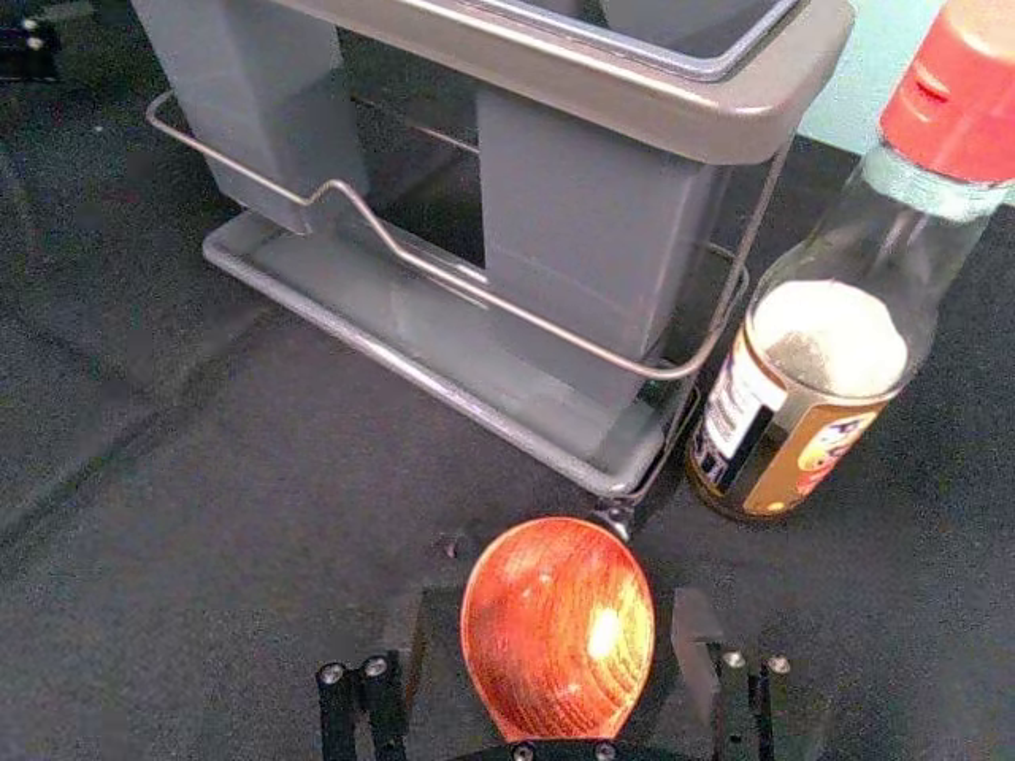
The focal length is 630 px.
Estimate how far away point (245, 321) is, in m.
0.284
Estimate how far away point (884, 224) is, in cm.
13.9
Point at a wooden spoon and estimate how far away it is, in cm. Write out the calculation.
Location: (555, 617)
Edges: (459, 643), (654, 613)
Span in pixels = √((654 − 459)² + (643 − 613)²) = 197 px
True span ≈ 6.0 cm
Depth = focal length × true span / span in pixels = 630 × 6.0 / 197 = 19.2 cm
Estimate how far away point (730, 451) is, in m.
0.204
